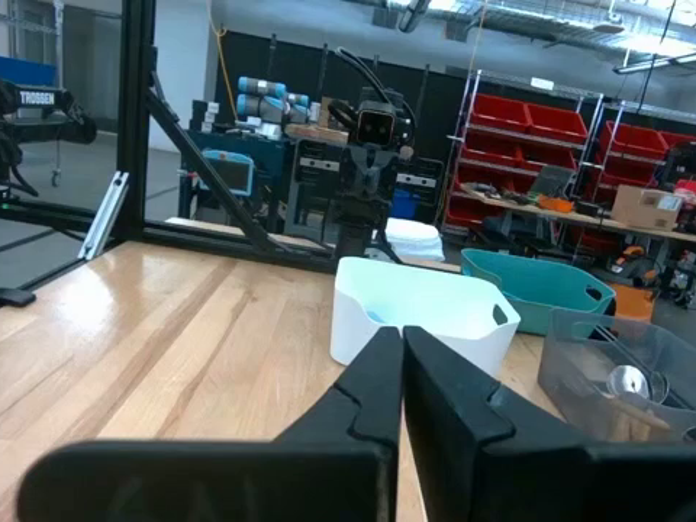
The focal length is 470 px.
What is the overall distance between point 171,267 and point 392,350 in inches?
25.06

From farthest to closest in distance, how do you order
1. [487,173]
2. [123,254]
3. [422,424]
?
[487,173], [123,254], [422,424]

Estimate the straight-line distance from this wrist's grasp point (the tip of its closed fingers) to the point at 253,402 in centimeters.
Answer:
33.1

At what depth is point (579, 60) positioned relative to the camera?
4.656m

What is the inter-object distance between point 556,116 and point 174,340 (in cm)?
442.0

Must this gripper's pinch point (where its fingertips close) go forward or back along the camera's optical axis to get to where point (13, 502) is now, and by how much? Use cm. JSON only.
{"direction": "forward", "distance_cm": 16.6}

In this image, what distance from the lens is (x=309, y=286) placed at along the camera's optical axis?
69.7cm

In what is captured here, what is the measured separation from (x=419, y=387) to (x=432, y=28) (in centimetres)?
519.2

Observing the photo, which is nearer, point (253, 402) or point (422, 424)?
point (422, 424)

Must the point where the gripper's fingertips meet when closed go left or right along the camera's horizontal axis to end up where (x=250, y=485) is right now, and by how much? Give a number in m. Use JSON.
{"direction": "left", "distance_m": 0.019}

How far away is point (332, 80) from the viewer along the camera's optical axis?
14.135ft

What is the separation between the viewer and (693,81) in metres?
4.598

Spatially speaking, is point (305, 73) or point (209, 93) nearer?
point (305, 73)

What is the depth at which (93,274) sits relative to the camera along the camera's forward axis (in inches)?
23.69

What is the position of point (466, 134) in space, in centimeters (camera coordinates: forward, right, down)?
(408.9, 104.1, -111.5)

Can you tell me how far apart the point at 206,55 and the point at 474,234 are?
329.8 centimetres

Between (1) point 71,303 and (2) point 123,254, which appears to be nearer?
(1) point 71,303

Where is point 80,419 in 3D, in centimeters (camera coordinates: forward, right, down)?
(35.0, -20.1, 11.9)

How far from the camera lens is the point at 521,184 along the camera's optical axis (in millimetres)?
3912

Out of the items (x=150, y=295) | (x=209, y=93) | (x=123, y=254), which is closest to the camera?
(x=150, y=295)

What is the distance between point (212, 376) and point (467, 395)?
0.402 metres

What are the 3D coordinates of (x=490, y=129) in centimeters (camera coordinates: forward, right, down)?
(403.3, 124.2, -113.9)

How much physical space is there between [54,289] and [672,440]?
63.4 centimetres

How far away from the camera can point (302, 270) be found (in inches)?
29.62

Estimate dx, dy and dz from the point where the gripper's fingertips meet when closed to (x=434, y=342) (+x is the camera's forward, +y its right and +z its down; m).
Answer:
(-0.014, 0.005, -0.002)

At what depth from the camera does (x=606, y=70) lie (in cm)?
464.7

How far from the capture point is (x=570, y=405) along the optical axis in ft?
1.548
